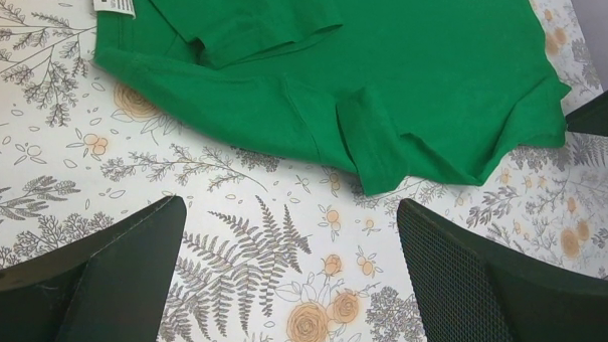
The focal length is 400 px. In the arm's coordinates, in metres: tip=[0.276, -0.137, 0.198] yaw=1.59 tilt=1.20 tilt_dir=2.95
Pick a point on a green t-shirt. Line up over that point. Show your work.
Green t-shirt: at (370, 45)
Spot straight below the gripper: (182, 239)
Error right in the picture ≈ 0.185 m
Error up in the picture ≈ 0.213 m
Picture right, in the arm's axes = (cos(yaw), sin(yaw)) = (cos(1.59), sin(1.59)) = (-0.019, 1.000)
Picture up, in the arm's axes = (-sin(yaw), cos(yaw)) = (-1.000, -0.019)
Move = error right × picture right + error up × picture up = 0.185 × (-0.019, 1.000) + 0.213 × (-1.000, -0.019) = (-0.217, 0.181) m
Target = tip + move = (0.276, -0.137) + (-0.217, 0.181) = (0.059, 0.044) m
Length of the move = √((-0.217)² + 0.181²) = 0.283 m
Lined up to begin with (within 0.02 m)? 0.283 ≥ 0.02, so no
